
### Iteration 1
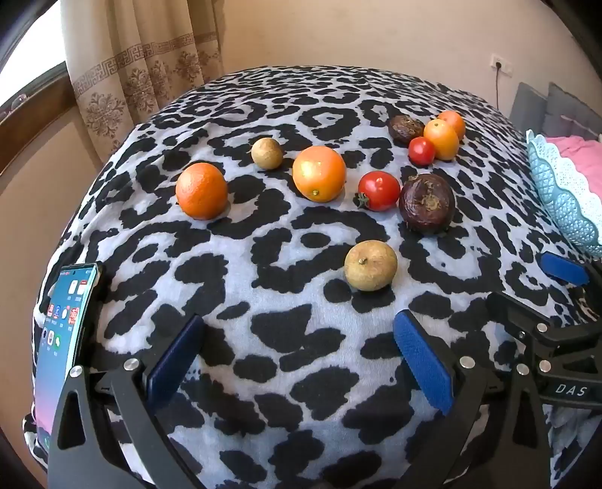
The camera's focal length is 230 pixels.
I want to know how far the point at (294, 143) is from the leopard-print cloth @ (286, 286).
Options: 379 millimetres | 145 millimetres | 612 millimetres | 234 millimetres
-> 145 millimetres
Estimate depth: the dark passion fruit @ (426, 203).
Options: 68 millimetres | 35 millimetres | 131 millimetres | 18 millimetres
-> 131 millimetres

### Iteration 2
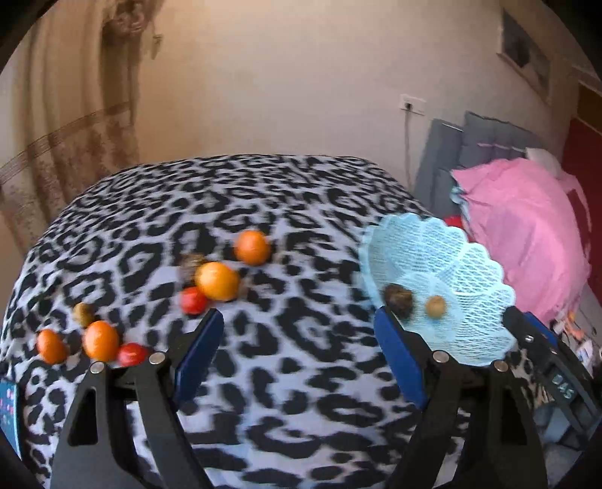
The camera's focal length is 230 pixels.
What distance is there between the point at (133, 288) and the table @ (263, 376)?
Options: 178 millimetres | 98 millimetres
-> 178 millimetres
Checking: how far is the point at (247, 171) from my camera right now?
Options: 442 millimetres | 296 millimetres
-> 442 millimetres
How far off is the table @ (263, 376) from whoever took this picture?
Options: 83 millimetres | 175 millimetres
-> 175 millimetres
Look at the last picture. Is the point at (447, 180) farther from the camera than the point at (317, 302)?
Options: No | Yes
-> Yes
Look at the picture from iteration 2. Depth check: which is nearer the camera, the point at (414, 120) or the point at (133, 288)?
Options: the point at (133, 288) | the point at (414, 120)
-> the point at (133, 288)
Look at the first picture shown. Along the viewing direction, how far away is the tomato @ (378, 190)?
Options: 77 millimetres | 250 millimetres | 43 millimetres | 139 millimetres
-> 139 millimetres
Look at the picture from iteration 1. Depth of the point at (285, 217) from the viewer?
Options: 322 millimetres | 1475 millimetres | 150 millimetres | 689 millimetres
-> 150 millimetres
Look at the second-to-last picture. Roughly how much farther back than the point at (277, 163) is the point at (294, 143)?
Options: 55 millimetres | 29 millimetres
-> 29 millimetres
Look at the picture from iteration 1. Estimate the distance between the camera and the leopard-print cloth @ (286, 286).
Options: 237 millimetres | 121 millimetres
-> 121 millimetres
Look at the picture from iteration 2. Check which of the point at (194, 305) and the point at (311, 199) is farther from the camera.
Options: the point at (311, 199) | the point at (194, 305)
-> the point at (311, 199)
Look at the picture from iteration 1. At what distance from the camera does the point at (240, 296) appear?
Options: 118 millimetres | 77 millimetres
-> 118 millimetres
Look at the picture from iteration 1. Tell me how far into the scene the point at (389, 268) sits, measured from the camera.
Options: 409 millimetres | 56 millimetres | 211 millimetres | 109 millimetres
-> 109 millimetres
